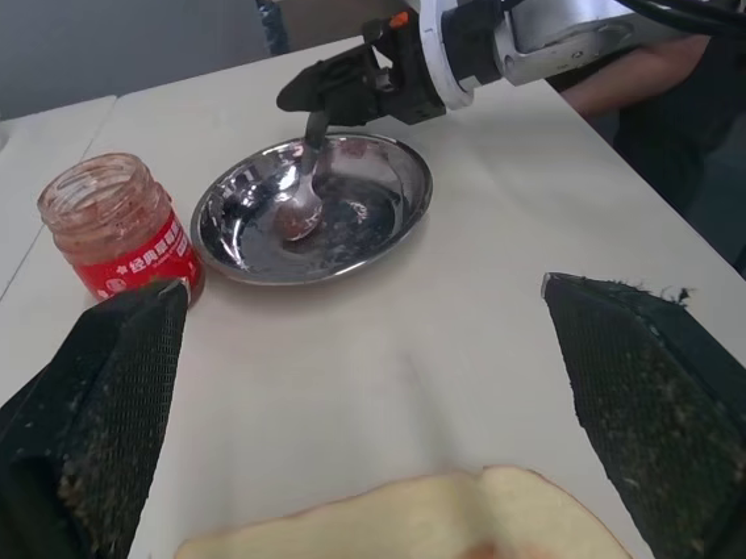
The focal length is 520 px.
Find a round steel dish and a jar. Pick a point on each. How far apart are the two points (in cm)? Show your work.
Round steel dish: pixel (373, 183), depth ≈ 32.1 cm
Jar: pixel (112, 222), depth ≈ 24.2 cm
Offset in the image plane ≈ 13.2 cm
Depth offset = 32.1 - 24.2 = 7.9 cm
Total distance = sqrt(offset in the image plane^2 + depth offset^2) = sqrt(13.2^2 + 7.9^2) = 15.4 cm
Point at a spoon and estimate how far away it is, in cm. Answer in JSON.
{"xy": [300, 213], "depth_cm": 32.1}
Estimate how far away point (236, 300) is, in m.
0.284
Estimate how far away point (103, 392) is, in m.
0.064
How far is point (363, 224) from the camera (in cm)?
30.1
